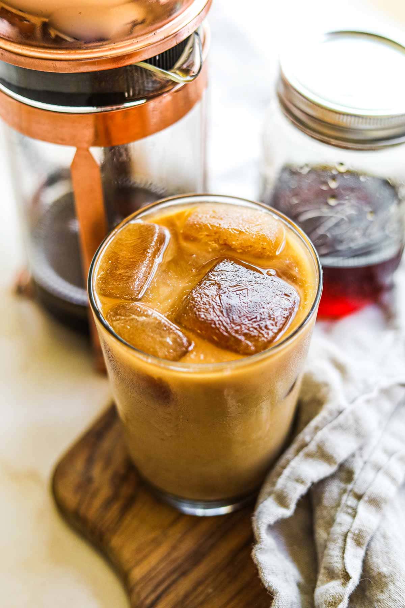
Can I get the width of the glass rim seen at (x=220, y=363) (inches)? Approx. 3.4 in
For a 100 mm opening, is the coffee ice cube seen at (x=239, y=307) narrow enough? Yes
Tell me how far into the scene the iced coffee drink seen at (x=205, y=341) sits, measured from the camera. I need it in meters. Approx. 0.377 m
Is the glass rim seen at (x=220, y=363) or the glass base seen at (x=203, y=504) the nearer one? The glass rim
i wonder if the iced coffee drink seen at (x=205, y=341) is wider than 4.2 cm Yes
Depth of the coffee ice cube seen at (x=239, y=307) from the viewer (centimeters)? Approx. 37.9 cm
